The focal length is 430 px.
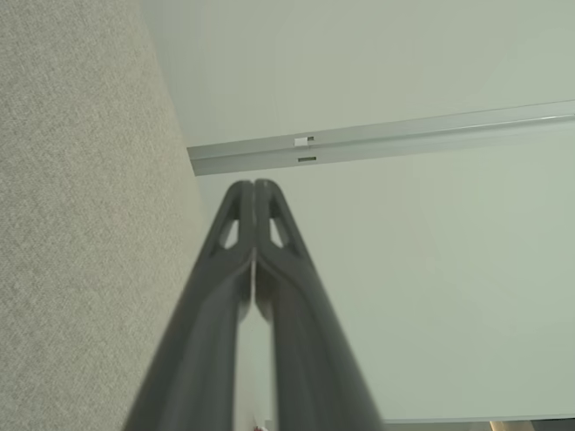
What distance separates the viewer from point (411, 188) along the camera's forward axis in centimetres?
84.0

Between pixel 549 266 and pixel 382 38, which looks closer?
pixel 382 38

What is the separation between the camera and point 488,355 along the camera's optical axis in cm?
114.2

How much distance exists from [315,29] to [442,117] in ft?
0.868

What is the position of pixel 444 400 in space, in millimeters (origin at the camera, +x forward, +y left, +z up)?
(1275, -433, -509)

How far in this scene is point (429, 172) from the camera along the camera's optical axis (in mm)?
813

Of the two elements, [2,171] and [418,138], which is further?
[418,138]

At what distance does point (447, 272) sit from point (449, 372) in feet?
1.211

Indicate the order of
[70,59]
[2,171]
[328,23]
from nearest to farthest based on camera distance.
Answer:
[2,171]
[70,59]
[328,23]

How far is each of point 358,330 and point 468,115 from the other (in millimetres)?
609

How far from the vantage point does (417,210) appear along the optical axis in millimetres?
873

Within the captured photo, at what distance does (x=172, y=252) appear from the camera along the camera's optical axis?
381 mm

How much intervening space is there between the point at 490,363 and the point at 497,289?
0.275 meters

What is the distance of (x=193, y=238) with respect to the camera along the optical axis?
443 mm

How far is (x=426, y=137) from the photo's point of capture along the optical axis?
0.767 meters

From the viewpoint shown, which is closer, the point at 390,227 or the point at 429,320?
the point at 390,227

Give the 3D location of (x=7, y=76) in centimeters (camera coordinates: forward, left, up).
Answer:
(18.4, 13.4, 6.7)

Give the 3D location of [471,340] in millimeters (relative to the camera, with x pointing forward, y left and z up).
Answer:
(1112, -445, -300)

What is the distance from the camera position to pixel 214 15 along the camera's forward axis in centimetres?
64.5

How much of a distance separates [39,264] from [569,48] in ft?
2.517

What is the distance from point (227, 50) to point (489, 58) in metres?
0.415

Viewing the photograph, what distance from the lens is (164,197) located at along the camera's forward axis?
1.218 ft

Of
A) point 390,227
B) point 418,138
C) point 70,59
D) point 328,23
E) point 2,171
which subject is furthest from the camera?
point 390,227
